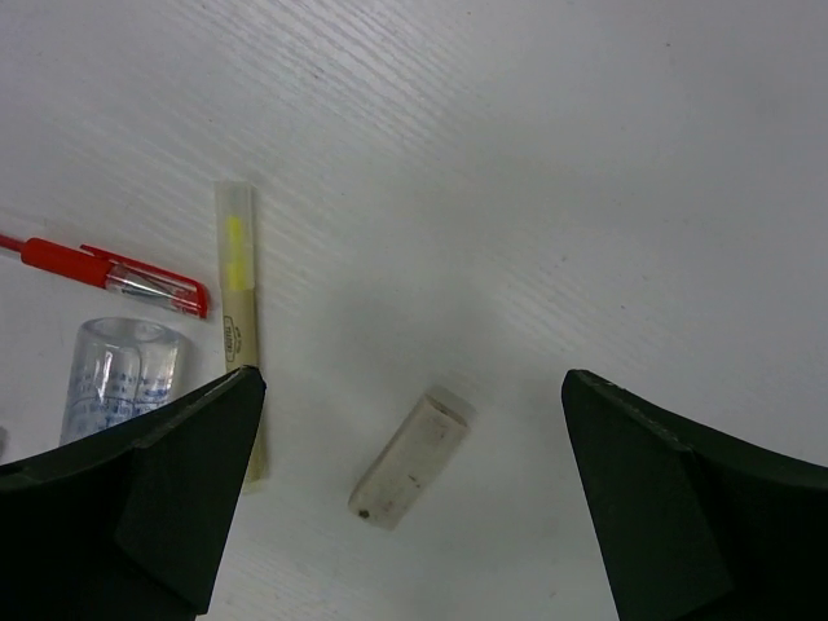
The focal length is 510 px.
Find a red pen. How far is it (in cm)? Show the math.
Position in the image: (98, 268)
Edge pixels: (99, 286), (110, 253)
Apparent size = sqrt((110 - 99)^2 + (286 - 253)^2) = 35 px
Actual size: about 1.3 cm
Distance = focal length * actual size / apparent size = 510 * 1.3 / 35 = 18.9 cm
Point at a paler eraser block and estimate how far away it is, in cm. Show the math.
Position in the image: (427, 439)
Edge pixels: (366, 521), (450, 409)
Apparent size = sqrt((450 - 366)^2 + (521 - 409)^2) = 140 px
Actual size: about 5.5 cm
Distance = focal length * actual size / apparent size = 510 * 5.5 / 140 = 20.0 cm
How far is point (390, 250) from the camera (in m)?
0.190
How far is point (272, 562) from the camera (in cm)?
21.2
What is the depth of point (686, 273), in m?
0.196
